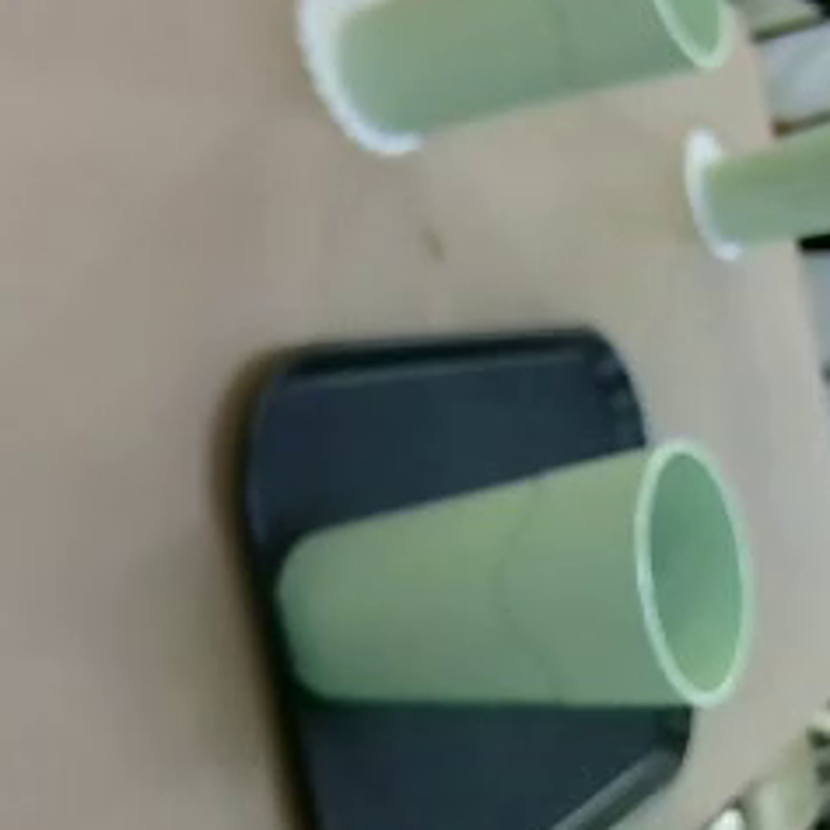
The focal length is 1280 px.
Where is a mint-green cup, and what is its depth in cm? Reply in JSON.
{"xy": [579, 586], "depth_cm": 39.3}
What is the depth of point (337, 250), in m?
0.532
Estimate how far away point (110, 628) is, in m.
0.409
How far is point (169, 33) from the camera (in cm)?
45.6
